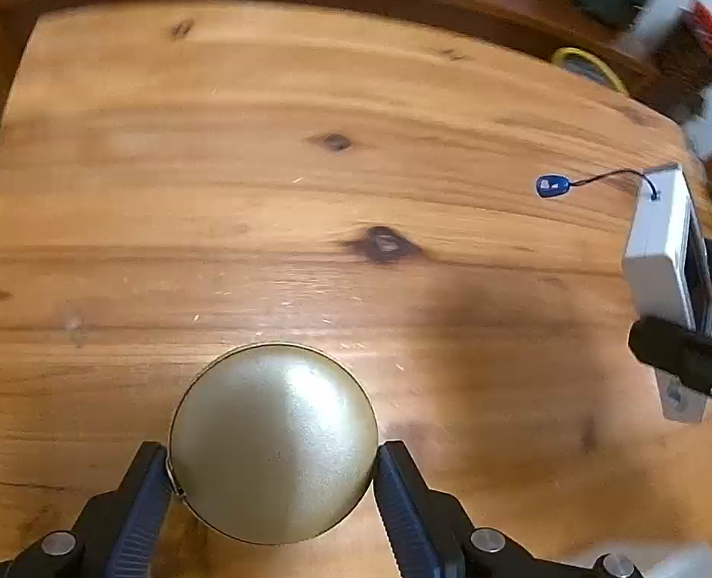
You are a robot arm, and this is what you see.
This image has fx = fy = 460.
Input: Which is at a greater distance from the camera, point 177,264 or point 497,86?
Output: My answer is point 497,86.
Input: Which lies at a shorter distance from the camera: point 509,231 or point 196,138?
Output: It's point 196,138.
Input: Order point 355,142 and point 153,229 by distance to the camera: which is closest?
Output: That's point 153,229.
